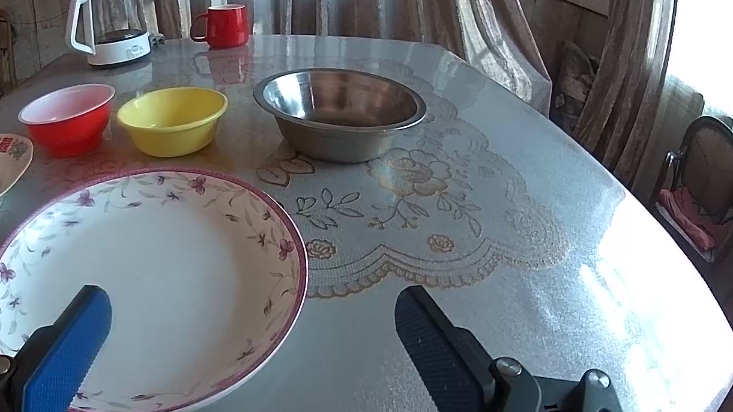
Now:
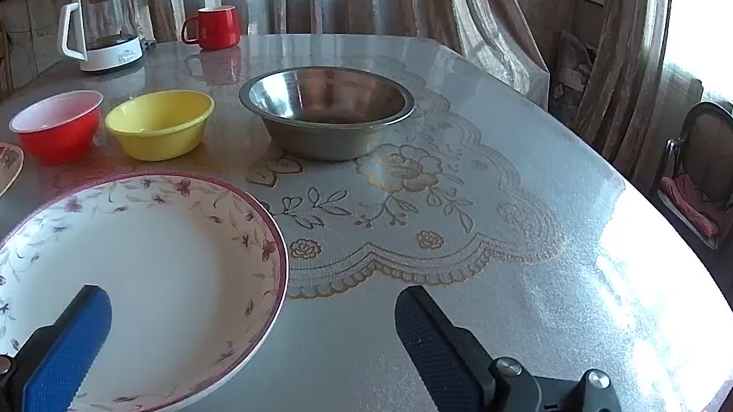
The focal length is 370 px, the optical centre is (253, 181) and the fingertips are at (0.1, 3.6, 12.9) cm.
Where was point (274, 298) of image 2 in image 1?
[294, 298]
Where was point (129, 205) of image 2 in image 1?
[143, 200]
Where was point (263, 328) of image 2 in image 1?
[285, 327]
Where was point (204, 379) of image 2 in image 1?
[225, 378]
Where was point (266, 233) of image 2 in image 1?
[284, 232]
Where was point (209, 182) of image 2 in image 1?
[224, 180]
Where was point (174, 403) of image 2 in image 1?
[195, 402]
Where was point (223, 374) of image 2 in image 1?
[245, 373]
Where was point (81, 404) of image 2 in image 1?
[97, 402]
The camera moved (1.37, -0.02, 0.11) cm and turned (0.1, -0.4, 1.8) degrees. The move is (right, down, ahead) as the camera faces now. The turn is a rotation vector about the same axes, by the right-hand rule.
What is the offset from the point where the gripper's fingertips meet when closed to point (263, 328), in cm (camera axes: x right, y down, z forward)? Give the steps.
Match in image 1: (285, 327)
Lens distortion: small
Without the rotation = (285, 327) rotated by (-0.1, 0.4, -1.8) degrees = (292, 327)
Disparity in x = 292 - 263 = 29 px
Pixels from centre = 292 - 253 = 39 px
Depth = (focal length * move right - pixels from centre * move ahead) / disparity = (370 * 1.37 - 39 * 0.11) / 29 = (506.9 - 4.29) / 29 = 502.61 / 29 = 17.3 cm
Right of the camera ≈ 0.5 cm
Down from the camera ≈ 7.3 cm
From the fingertips = (right, down, depth) - fingertips = (0.5, 7.3, 17.3) - (0.1, 3.6, 12.9) = (0.4, 3.7, 4.4) cm
Between the fingers? no
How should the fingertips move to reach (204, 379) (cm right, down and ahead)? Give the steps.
Match in image 1: (225, 378)
Lens distortion: too large to triangulate
Estimated depth ≈ 15.6 cm
Right of the camera ≈ -2.3 cm
Down from the camera ≈ 9.4 cm
From the fingertips = (right, down, depth) - fingertips = (-2.3, 9.4, 15.6) - (0.1, 3.6, 12.9) = (-2.4, 5.8, 2.7) cm
Between the fingers? no
